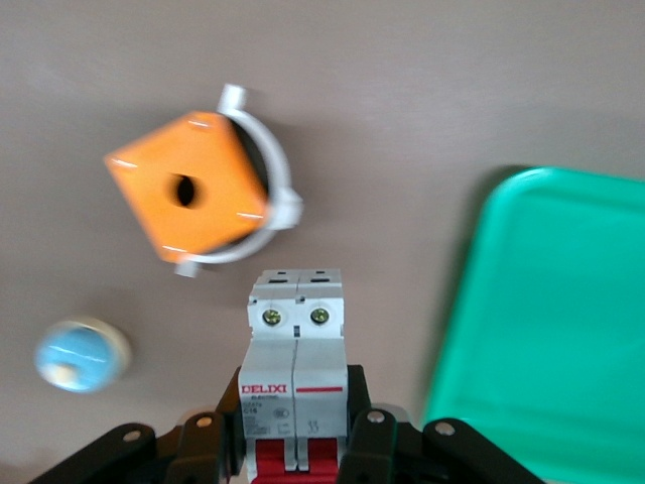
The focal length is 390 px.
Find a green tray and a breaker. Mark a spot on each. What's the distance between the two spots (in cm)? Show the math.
Green tray: at (540, 368), depth: about 34.3 cm
Breaker: at (292, 383), depth: about 12.9 cm
Difference in the image plane: about 21.2 cm
Depth difference = 34.3 - 12.9 = 21.4 cm
Straight-line distance = sqrt(difference in the image plane^2 + depth difference^2) = sqrt(21.2^2 + 21.4^2) = 30.1 cm
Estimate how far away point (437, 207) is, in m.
0.31
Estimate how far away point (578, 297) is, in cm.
32.1
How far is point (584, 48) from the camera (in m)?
0.27
